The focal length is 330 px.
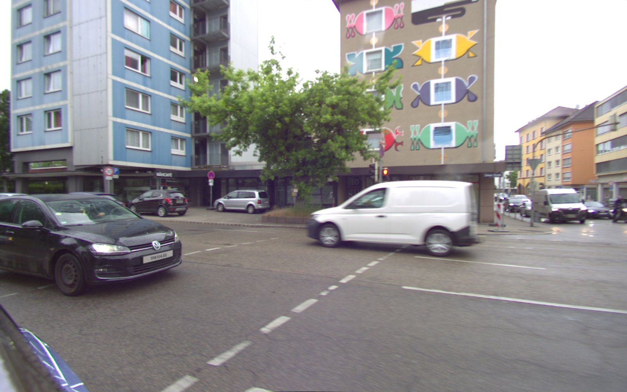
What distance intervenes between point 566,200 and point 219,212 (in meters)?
25.5

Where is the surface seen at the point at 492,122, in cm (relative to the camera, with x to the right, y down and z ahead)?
(1144, -440, 2030)

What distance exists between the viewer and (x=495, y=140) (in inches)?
804

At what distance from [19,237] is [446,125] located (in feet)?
71.5

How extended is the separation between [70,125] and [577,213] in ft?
117

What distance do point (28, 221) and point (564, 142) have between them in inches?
3292

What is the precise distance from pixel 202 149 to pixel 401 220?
85.7 ft

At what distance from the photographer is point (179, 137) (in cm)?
2759

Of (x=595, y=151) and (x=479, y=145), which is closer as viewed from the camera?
(x=479, y=145)

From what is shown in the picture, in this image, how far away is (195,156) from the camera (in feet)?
94.3

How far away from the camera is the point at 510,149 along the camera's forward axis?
49115 mm

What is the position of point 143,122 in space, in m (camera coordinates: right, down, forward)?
(-12.36, -5.24, 24.39)

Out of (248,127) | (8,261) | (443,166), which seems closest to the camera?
(8,261)

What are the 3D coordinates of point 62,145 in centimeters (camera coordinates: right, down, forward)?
(-1776, -343, 2348)

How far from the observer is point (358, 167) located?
23749 mm

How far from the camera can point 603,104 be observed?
166 ft

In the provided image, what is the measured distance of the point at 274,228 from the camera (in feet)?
51.4

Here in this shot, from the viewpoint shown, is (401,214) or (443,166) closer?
(401,214)

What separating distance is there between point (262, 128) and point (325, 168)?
3872 mm

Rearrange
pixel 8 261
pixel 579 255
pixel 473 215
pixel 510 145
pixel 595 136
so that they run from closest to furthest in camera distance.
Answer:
pixel 8 261
pixel 473 215
pixel 579 255
pixel 510 145
pixel 595 136

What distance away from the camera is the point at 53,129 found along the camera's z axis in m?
24.1

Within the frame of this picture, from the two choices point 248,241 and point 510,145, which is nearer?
point 248,241

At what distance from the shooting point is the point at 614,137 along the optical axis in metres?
47.1
